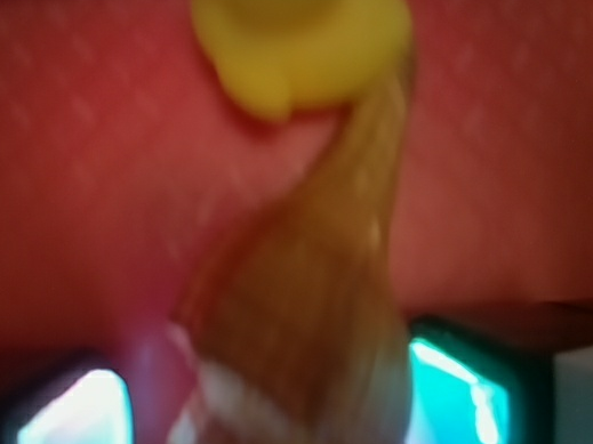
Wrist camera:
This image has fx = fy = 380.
(1) I'd like the distance from the camera to point (19,229).
A: 12.7 centimetres
B: 6.5 centimetres
Solution: B
(2) What's the distance to point (496,250) from the camera position?
A: 11.1 centimetres
B: 7.6 centimetres
Solution: B
(3) Camera-to-point (575,9) range?
A: 23.8 centimetres
B: 11.4 centimetres
C: 7.9 centimetres
D: 16.5 centimetres
Solution: C
(4) Say whether point (139,93) is located less than 10 centimetres from the camera that shot this.
A: No
B: Yes
Solution: B
